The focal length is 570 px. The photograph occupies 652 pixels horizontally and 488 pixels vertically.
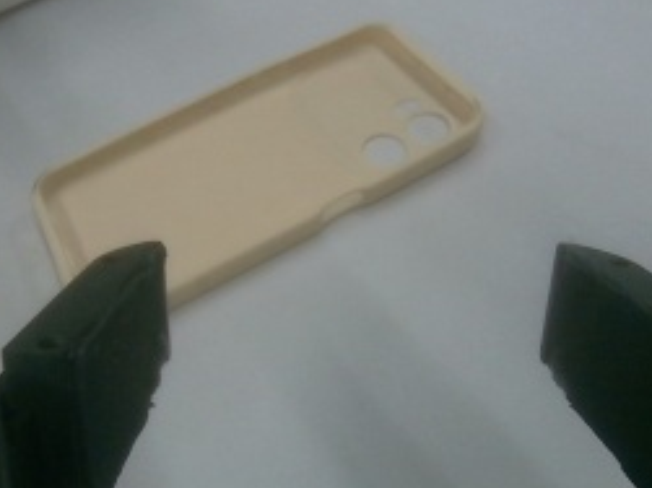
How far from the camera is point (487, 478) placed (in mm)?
157

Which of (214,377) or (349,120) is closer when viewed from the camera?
(214,377)

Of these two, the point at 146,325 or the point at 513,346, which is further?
the point at 513,346

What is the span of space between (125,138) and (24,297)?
2.97 inches

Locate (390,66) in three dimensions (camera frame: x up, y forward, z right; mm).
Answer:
(79, 249, 28)

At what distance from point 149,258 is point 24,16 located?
271 mm

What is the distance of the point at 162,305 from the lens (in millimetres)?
92

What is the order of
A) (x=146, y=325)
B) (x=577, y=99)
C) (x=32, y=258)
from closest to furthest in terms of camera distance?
(x=146, y=325) → (x=32, y=258) → (x=577, y=99)

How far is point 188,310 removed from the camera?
0.627 ft

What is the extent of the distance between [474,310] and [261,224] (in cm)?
8.0

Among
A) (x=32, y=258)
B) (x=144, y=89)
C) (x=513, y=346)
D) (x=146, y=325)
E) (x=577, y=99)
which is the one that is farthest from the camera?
(x=144, y=89)

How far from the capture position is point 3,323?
194mm

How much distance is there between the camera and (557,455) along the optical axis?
160mm

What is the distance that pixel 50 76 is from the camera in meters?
0.264

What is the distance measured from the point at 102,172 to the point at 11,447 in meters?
0.180

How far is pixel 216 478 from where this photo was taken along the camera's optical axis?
0.161 meters

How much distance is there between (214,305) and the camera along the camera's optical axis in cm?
19.2

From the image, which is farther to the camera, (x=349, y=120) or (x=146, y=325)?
(x=349, y=120)

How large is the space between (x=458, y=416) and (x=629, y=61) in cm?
17.3

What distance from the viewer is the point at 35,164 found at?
23.4cm

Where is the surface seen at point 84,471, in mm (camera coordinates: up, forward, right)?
(-27, 67, -29)

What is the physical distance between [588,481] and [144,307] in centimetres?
13.3

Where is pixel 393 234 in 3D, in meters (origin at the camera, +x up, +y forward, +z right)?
(0.003, 0.202, 0.024)
